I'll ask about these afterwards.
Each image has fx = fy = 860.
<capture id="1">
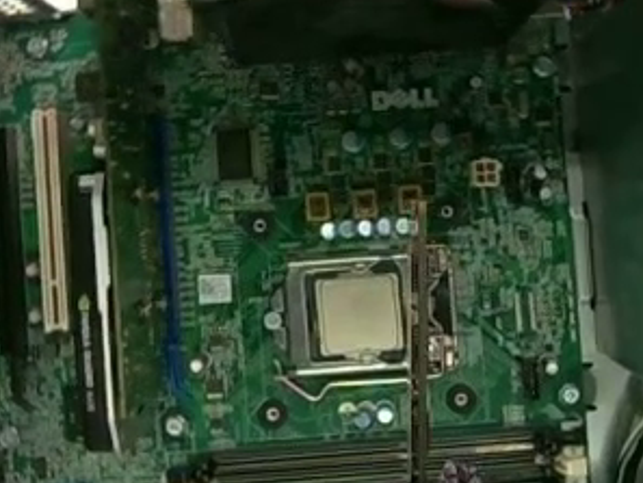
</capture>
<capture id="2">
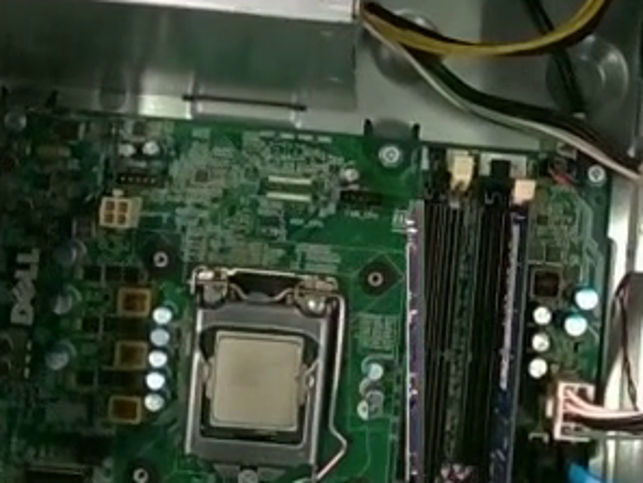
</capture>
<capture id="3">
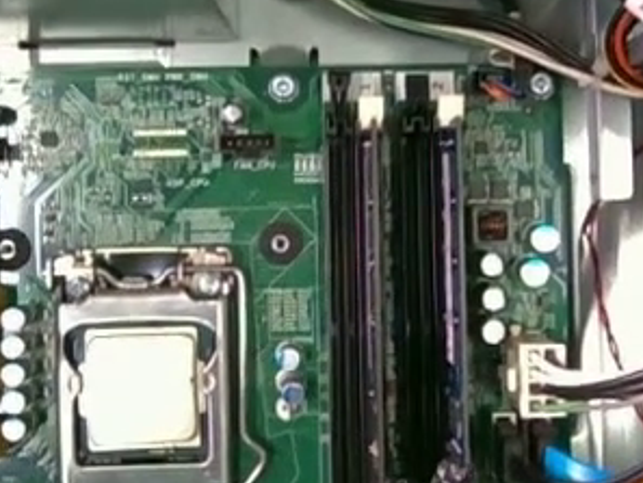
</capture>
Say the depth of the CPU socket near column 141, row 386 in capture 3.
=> That's 0.24 m.
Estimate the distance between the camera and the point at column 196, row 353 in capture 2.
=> The depth is 0.30 m.
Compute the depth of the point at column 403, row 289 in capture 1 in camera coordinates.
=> About 0.34 m from the camera.
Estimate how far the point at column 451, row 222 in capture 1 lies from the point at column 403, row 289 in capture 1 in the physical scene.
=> Around 0.03 m, point to point.
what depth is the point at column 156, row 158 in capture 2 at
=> It's about 0.30 m away.
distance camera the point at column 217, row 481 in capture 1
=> Somewhere near 0.34 m.
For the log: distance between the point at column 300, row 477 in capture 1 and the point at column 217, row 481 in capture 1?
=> Straight line: 0.03 m.
